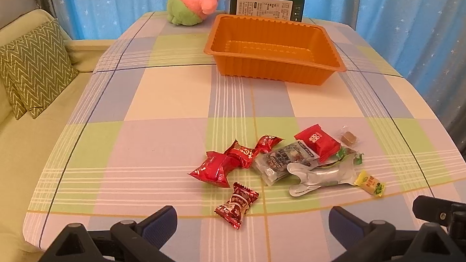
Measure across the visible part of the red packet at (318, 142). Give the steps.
True size ~ 5.8 cm
Edge pixels: (305, 129), (332, 155)
Size in pixels = sqrt((332 - 305)**2 + (155 - 129)**2) = 37 px
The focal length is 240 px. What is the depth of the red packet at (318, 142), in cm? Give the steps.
Distance = focal length * true size / size in pixels = 240 * 5.8 / 37 = 37.6 cm
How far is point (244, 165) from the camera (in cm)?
32.0
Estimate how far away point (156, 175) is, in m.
0.305
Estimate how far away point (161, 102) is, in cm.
40.2
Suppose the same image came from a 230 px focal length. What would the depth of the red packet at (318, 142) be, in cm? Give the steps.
Distance = focal length * true size / size in pixels = 230 * 5.8 / 37 = 36.1 cm
